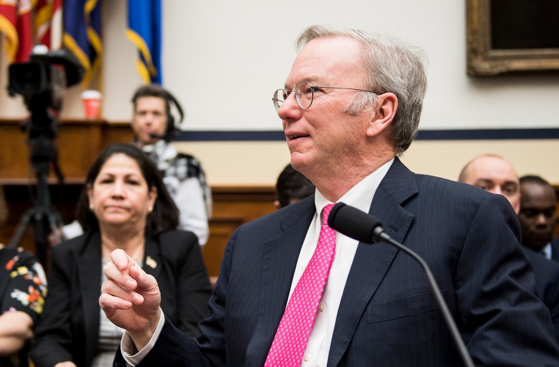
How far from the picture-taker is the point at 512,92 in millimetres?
4375

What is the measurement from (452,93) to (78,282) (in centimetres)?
300

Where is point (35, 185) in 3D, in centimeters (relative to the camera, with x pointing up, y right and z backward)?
(-1, -170, -429)

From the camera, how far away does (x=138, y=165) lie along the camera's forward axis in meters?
2.72

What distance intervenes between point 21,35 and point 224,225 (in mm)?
2012

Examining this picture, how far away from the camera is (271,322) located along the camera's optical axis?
1.49 meters

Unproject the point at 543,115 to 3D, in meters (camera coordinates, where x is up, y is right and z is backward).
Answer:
(0.48, 1.87, -4.35)

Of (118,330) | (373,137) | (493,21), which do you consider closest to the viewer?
(373,137)

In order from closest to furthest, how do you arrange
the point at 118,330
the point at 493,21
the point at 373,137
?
the point at 373,137 → the point at 118,330 → the point at 493,21

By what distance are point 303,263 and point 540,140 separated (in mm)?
3313

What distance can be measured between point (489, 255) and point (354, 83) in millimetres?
550

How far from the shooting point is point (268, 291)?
1.55 meters

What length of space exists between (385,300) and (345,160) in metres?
0.40

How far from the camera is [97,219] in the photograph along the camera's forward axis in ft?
9.14

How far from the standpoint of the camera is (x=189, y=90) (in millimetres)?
4598

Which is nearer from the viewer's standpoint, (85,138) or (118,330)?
(118,330)

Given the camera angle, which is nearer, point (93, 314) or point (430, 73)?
point (93, 314)

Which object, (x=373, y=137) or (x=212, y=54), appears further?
(x=212, y=54)

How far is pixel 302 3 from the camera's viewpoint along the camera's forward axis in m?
4.53

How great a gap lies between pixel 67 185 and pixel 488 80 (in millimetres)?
3054

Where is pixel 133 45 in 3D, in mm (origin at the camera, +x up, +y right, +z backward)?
(1038, -1101, -4645)

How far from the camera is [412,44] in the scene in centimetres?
176

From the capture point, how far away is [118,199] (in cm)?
260
